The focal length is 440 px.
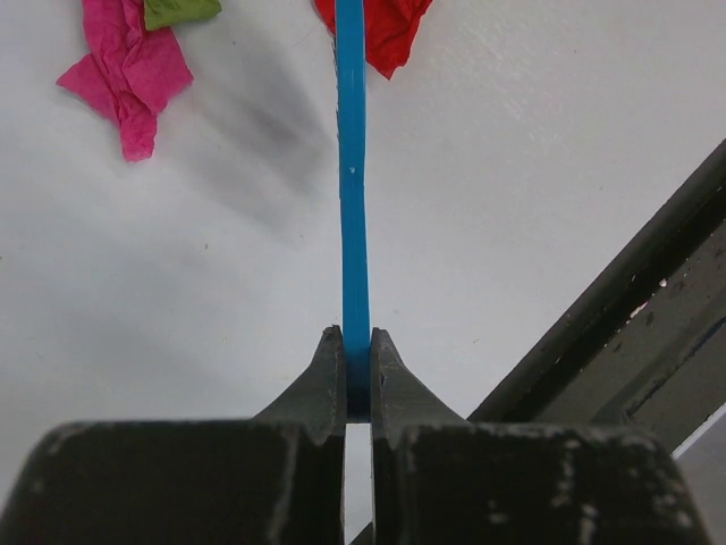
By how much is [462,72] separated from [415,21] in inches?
1.53

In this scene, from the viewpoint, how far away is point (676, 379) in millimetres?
333

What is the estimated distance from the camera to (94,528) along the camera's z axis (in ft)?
0.10

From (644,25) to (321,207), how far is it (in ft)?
0.72

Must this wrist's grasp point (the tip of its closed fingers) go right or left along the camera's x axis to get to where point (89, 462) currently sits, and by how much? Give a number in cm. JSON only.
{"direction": "left", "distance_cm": 1.9}

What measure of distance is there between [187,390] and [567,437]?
0.968 ft

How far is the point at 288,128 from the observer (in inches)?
9.86

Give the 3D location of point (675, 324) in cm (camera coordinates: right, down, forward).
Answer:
(22.5, 3.5, 32.0)

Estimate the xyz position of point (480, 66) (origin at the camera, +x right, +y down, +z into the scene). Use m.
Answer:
(0.065, -0.121, 0.254)

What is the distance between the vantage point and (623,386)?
1.085 feet

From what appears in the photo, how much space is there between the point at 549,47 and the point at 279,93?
0.519 ft

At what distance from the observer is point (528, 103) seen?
263 mm

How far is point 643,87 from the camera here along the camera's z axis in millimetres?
270

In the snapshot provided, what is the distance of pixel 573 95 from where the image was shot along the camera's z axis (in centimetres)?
26.5

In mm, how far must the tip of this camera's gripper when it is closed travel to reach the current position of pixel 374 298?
139

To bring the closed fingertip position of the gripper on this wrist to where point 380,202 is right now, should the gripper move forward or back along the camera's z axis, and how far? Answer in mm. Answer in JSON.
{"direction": "forward", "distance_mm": 120}

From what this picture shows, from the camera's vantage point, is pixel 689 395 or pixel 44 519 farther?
pixel 689 395

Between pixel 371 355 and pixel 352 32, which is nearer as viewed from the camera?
pixel 371 355

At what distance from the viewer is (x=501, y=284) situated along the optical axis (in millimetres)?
297

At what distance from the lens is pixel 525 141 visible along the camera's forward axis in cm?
27.0

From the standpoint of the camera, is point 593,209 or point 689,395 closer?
point 593,209

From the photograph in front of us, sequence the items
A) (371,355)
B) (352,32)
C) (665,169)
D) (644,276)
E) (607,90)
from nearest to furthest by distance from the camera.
1. (371,355)
2. (352,32)
3. (607,90)
4. (665,169)
5. (644,276)

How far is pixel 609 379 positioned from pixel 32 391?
1.298ft

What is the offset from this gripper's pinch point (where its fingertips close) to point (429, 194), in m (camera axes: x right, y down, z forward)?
(0.040, -0.068, 0.123)

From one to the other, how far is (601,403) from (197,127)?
13.28 inches

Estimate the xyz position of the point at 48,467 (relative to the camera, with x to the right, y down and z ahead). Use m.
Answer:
(-0.024, 0.014, 0.033)

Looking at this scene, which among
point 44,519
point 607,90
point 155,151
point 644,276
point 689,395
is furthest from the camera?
point 689,395
